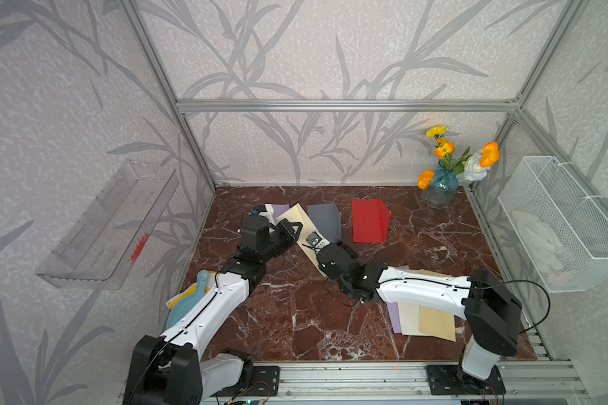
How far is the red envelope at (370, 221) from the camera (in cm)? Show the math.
Physical span ≈ 14.7 cm
Opposite edges: (352, 222), (389, 220)
Span in pixels = sqrt((389 - 352)^2 + (222 - 220)^2) = 37 px
Focal length ≈ 270 px
Depth = focal length * physical span / span in pixels = 270 * 14.7 / 37 = 107.3 cm
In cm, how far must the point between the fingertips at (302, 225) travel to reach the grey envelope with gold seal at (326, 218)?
30.2
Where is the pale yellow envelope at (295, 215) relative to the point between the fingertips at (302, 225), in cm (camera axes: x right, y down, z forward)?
-2.6, -3.0, 2.0
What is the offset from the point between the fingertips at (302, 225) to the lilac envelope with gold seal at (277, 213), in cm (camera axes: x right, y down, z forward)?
-7.1, -3.8, -3.4
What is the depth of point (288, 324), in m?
0.853
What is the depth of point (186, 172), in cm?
107.0
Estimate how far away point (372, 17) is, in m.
0.784
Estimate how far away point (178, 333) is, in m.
0.439
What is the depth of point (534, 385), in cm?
75.3
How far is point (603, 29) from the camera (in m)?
0.687
